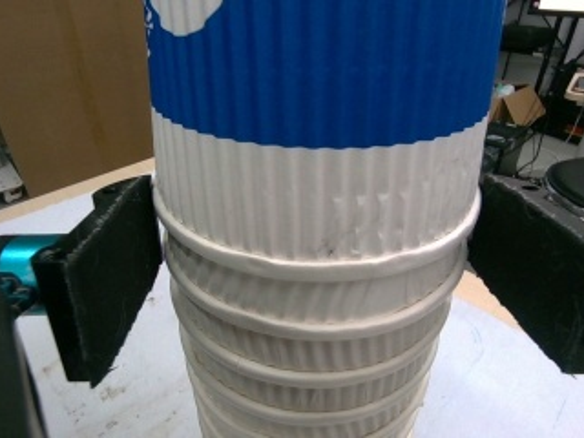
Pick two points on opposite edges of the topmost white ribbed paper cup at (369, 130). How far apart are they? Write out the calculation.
True span ≈ 5.7 cm
Endpoints: (156, 130), (484, 130)
Span in pixels = 484 - 156 = 328 px
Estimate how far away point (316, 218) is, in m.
0.06
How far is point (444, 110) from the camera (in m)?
0.06
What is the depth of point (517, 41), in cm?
246.9
